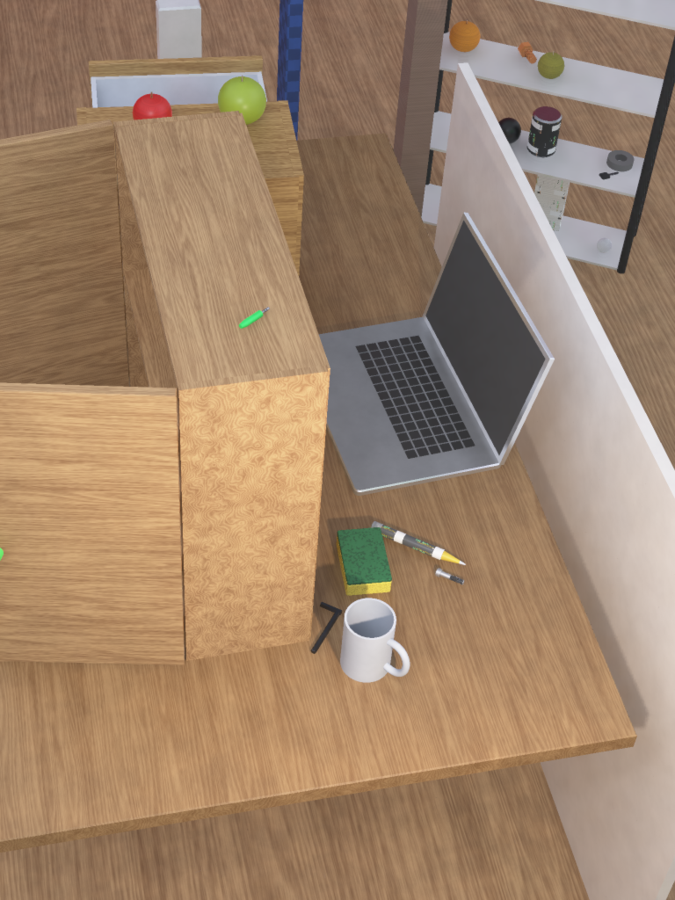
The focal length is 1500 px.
[request] Between the mug at pixel 370,652 and the surface at 406,853, which is nearer the lens?
[reply] The mug at pixel 370,652 is closer.
[request] The surface at 50,664 — depth? Give it in m.
[reply] Maybe 2.02 meters.
[request] So how far away from us is the hex key at pixel 328,627 in this picture? Give it in m.
[reply] Roughly 2.08 meters.
[request] Distance of the plug at pixel 252,318 from the lens? Give it in m.
[reply] Depth: 1.74 meters.
[request] How far away from the viewer does the sponge at pixel 363,561 sit? Give it in m.
[reply] 2.13 meters or so.
[request] What's the depth of the surface at 420,264 in this frame? Give it in m.
[reply] About 2.65 meters.
